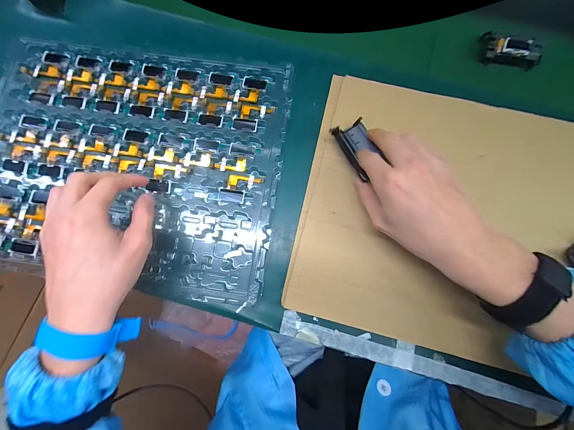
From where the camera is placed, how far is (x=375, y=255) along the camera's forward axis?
0.951ft

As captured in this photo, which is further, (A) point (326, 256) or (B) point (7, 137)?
(B) point (7, 137)

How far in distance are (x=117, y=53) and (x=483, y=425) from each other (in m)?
0.900

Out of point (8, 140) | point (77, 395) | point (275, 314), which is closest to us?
point (77, 395)

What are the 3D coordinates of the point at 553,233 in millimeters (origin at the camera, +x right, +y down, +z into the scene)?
(327, 23, 323)

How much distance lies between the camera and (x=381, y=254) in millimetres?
289

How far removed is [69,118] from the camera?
33.3 centimetres

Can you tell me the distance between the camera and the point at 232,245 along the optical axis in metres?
0.310

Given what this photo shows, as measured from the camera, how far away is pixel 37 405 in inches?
7.59

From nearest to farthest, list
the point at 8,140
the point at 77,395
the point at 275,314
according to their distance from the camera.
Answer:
the point at 77,395 < the point at 275,314 < the point at 8,140

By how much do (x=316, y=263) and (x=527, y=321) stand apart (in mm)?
185

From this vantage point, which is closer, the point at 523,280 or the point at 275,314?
the point at 523,280

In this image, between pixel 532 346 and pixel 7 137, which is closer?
pixel 532 346

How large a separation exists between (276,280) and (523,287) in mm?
220

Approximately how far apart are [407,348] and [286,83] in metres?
0.345

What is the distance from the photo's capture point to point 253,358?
1.337ft

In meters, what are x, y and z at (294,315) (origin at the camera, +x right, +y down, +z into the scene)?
(0.008, 0.114, 0.297)

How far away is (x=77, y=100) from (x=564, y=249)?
617 mm

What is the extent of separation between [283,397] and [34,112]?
49.6 centimetres

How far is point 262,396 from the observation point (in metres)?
0.368

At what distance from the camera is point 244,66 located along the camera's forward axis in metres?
0.342

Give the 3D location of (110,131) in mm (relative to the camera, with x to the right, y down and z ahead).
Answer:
(-223, -106, 333)

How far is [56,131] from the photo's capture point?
0.333 metres
